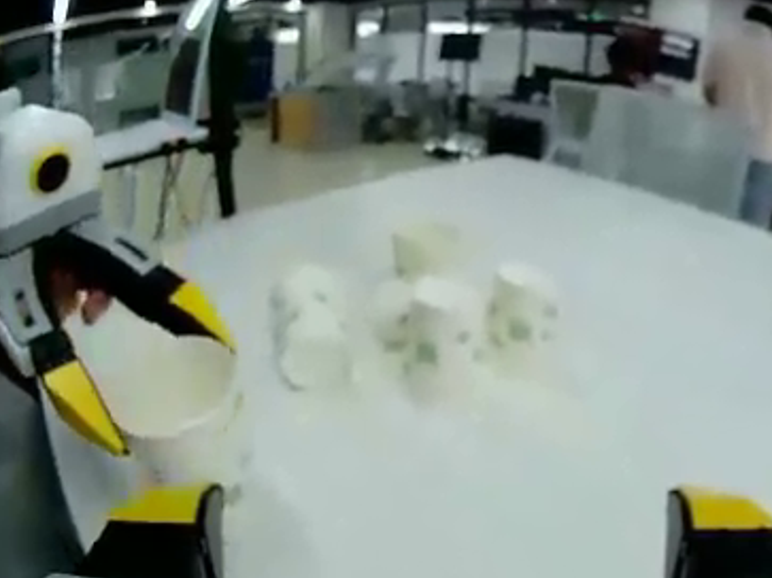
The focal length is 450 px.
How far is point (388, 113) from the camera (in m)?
5.180
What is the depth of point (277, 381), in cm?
34.6
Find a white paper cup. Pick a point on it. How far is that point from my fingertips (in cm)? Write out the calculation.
Where the fingertips would meet: at (476, 478), depth: about 12.8 cm
White paper cup: at (428, 249), depth: about 41.3 cm
Ahead = object depth - fingertip depth = 41.3 - 12.8 = 28.5 cm
Right of the fingertips: about -2.1 cm
Down from the fingertips: about -9.6 cm
Distance = sqrt(ahead^2 + right^2 + down^2) = sqrt(28.5^2 + (-2.1)^2 + (-9.6)^2) = 30.1 cm
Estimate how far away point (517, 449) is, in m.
0.298
